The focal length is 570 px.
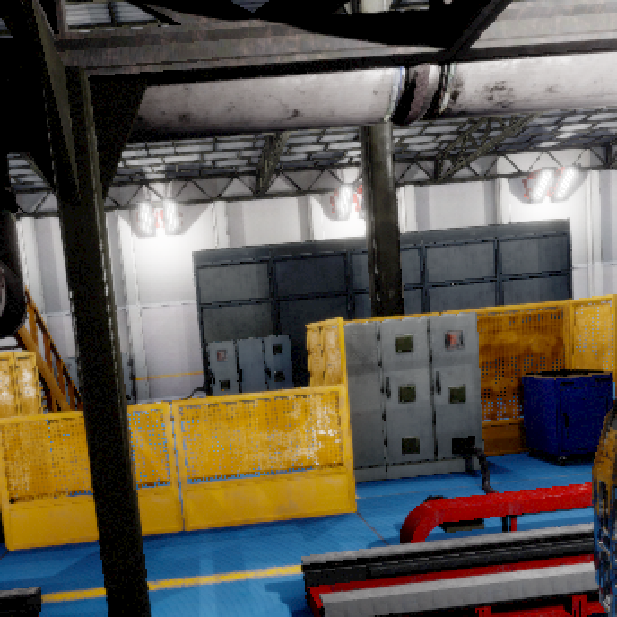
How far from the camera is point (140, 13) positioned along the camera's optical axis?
42.7 feet

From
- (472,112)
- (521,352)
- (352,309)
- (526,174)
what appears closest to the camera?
(472,112)

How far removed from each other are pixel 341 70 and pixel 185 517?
15.8 feet

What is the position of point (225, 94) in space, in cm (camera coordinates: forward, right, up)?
(317, -46, 108)

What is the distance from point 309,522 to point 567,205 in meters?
24.9

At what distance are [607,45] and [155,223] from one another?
22.3m

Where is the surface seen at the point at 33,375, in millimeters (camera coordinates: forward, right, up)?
(7657, -3908, -949)

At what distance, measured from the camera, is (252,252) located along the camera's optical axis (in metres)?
15.1

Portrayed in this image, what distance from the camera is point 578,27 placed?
11.1 ft

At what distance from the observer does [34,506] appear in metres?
5.84

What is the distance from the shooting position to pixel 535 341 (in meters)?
9.27

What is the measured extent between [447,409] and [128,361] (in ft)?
57.9

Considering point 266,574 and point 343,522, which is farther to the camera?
point 343,522

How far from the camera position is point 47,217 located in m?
23.4

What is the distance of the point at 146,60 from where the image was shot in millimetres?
2957

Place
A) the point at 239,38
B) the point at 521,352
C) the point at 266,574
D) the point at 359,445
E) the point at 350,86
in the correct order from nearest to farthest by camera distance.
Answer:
the point at 239,38
the point at 350,86
the point at 266,574
the point at 359,445
the point at 521,352

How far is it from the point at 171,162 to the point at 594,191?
1804cm

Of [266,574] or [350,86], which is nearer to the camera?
[350,86]

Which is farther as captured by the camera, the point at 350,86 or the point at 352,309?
the point at 352,309

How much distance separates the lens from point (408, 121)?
3.55 metres

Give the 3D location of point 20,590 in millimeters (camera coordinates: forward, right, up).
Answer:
(3747, -2137, -2089)

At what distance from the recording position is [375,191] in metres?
9.85

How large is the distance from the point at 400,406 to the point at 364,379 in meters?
0.63
